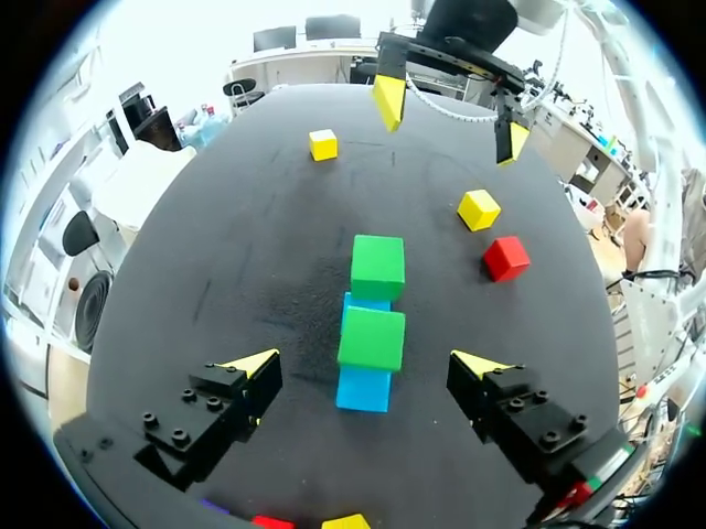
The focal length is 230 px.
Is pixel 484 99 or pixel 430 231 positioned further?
pixel 484 99

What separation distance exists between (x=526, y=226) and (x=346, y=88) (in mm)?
525

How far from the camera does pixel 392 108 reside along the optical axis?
0.410ft

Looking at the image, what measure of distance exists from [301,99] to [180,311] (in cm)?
49.7

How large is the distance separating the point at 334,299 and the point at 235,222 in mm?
143

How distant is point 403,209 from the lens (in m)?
0.238

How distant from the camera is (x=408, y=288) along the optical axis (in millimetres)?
192

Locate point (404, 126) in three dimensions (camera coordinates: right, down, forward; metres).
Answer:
(0.070, -0.249, 0.345)

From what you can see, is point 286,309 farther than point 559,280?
No

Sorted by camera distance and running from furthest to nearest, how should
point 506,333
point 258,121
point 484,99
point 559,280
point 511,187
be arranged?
point 484,99 > point 258,121 > point 511,187 > point 559,280 > point 506,333

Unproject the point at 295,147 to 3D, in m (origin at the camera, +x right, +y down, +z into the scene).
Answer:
(-0.101, -0.180, 0.298)

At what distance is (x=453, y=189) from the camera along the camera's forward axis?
263mm

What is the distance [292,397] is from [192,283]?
14.5cm

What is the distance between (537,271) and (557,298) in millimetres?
40

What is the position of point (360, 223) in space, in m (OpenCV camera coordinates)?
(-0.004, -0.045, 0.225)

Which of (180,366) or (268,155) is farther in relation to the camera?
(268,155)

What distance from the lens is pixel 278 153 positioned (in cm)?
28.8

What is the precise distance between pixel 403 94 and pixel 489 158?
0.276 m

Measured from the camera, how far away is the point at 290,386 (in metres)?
0.148

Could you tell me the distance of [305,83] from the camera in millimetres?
2233

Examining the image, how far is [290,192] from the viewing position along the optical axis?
9.67 inches

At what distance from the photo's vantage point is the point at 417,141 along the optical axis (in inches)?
12.52

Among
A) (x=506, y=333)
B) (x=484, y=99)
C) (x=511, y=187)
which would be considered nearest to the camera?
(x=506, y=333)
